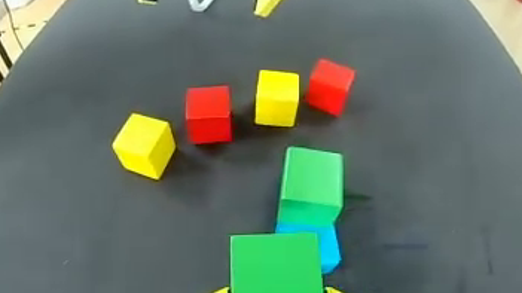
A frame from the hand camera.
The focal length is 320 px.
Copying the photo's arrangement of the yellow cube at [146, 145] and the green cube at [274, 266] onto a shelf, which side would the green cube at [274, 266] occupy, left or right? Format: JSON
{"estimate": "right"}
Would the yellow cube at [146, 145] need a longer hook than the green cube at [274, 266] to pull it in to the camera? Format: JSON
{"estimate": "yes"}
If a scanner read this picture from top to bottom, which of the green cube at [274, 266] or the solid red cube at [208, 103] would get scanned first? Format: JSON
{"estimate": "the solid red cube"}
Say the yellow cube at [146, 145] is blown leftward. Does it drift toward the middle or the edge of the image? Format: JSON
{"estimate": "the edge"}
